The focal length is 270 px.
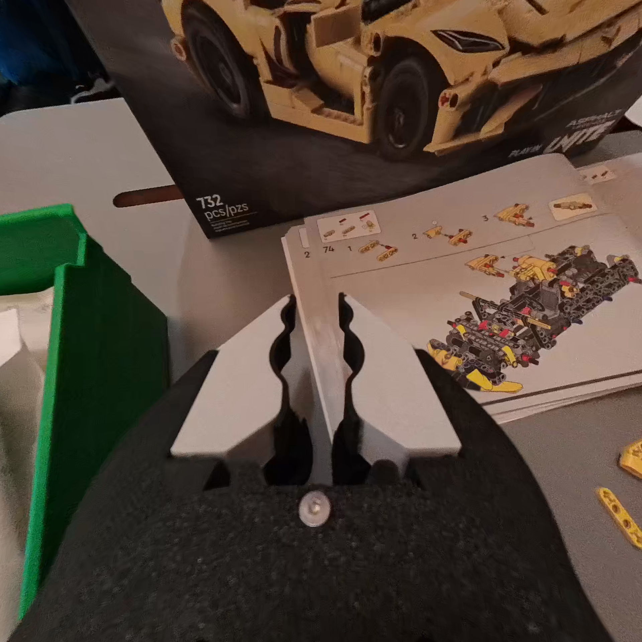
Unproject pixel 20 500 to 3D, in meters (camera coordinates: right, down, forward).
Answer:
(-0.109, 0.065, 0.097)

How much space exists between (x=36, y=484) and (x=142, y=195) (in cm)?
26.6

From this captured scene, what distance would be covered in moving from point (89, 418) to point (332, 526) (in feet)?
0.362

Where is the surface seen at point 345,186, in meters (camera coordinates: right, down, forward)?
(0.021, -0.113, 0.227)

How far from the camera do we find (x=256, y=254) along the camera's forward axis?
0.777ft

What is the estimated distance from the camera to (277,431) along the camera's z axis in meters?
0.070

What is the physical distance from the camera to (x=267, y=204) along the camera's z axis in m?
0.223

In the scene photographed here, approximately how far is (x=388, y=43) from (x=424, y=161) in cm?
9.4

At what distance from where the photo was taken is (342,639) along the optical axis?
37 mm

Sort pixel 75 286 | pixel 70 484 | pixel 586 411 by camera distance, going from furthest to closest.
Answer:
pixel 586 411 → pixel 75 286 → pixel 70 484

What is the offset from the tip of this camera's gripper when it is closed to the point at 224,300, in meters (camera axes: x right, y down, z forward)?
(-0.079, -0.003, 0.069)

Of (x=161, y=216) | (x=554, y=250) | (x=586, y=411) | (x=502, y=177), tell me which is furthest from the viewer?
(x=161, y=216)

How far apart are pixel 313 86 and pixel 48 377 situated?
193mm

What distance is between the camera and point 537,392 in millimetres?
183

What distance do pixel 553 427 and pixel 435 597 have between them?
0.198 m

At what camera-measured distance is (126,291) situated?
0.161 metres

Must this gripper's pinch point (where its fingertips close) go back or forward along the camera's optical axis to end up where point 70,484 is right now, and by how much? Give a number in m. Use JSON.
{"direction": "back", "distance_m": 0.060}

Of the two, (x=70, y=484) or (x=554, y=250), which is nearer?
(x=70, y=484)

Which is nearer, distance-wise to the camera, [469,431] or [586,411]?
[469,431]

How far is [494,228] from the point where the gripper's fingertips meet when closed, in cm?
17.4

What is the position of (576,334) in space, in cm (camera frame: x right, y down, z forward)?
(18.2, 0.9, 19.2)

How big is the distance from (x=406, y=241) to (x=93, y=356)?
0.225 m

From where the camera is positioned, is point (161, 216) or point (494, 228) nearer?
point (494, 228)

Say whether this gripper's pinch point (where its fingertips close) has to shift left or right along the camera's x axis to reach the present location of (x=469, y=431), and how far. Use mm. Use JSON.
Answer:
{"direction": "right", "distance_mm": 37}

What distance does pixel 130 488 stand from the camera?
0.056m

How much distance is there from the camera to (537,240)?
217 millimetres

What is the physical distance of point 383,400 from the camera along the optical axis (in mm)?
76
